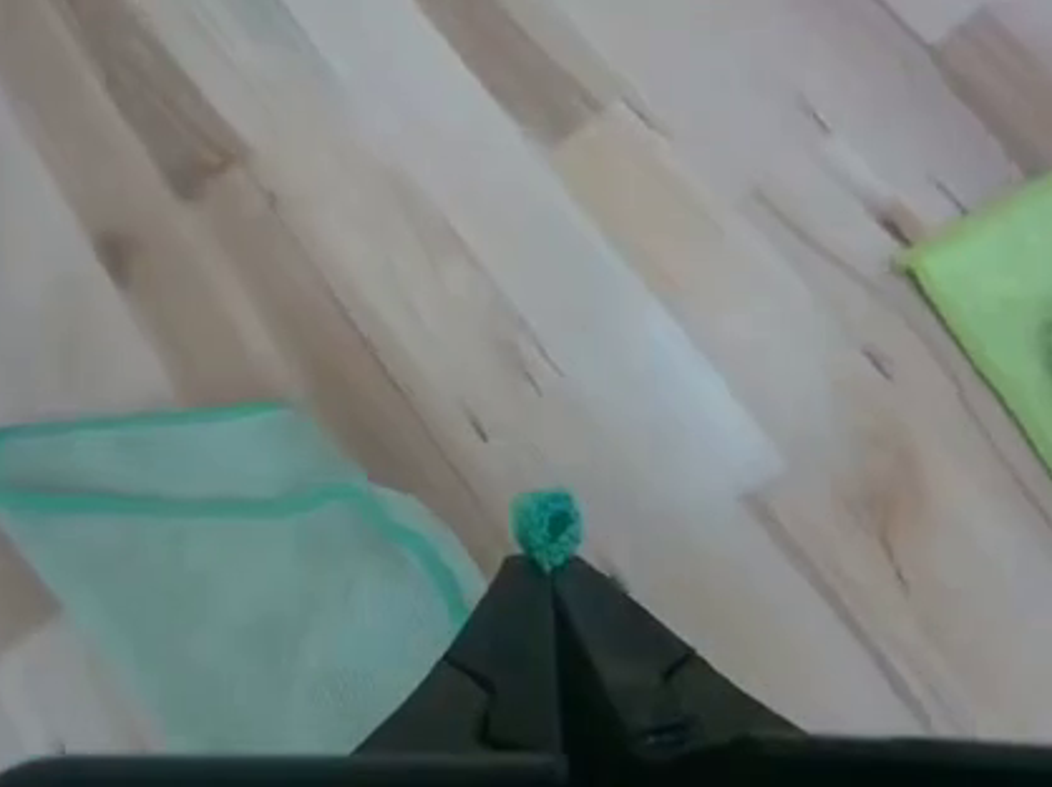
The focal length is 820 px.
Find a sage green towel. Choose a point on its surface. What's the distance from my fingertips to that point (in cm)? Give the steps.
Where the fingertips would meet: pixel (530, 589), depth ≈ 10.9 cm
Sage green towel: pixel (265, 584), depth ≈ 32.1 cm
Ahead = object depth − fingertip depth = 32.1 − 10.9 = 21.2 cm
Right of the fingertips ≈ -8.3 cm
Down from the fingertips ≈ 3.4 cm
Total distance = √(ahead² + right² + down²) = √(21.2² + (-8.3)² + 3.4²) = 23.0 cm
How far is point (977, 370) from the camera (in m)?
0.273
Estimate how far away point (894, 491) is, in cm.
27.6
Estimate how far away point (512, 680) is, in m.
0.074
